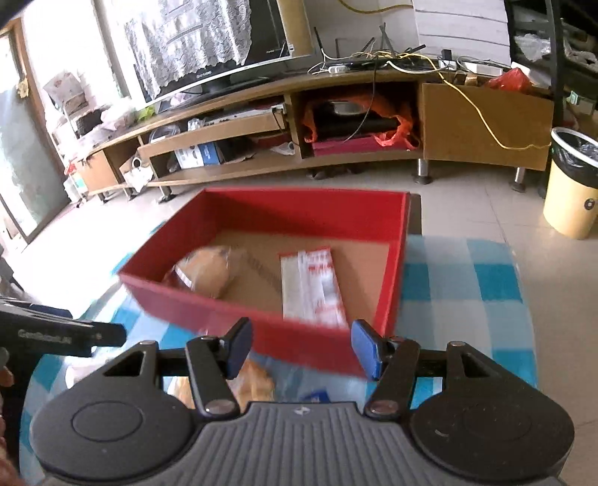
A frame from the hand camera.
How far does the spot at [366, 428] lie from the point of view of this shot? 4.9 cm
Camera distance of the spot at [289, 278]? 30.0 cm
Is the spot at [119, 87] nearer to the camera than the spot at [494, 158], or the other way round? The spot at [494, 158]
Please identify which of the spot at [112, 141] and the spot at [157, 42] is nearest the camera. The spot at [157, 42]
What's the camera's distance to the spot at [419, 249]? 31.1 cm
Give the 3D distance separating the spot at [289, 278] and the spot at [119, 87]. 174.3 cm
